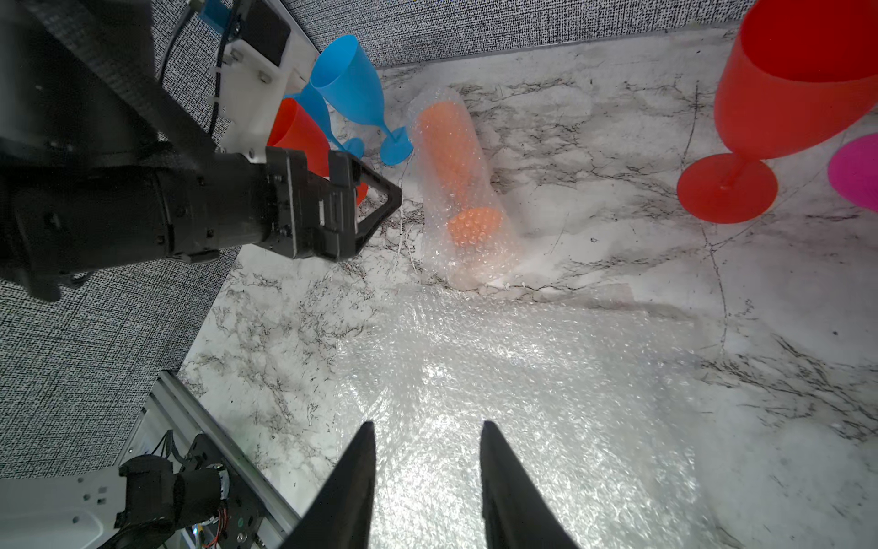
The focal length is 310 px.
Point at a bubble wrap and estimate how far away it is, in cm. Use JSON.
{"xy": [574, 376], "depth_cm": 31.4}
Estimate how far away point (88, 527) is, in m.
0.321
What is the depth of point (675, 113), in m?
0.362
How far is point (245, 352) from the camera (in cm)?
55.8
